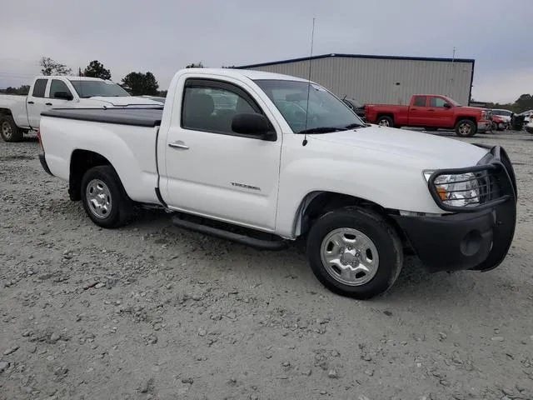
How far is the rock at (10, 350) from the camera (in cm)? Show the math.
Opposite edges: (2, 355), (19, 346)
Real span ≈ 11.9 cm
Apparent span = √((19 - 2)² + (355 - 346)²) = 19 px
Focal length ≈ 460 px
Depth = focal length × real span / apparent span = 460 × 11.9 / 19 = 288.1 cm
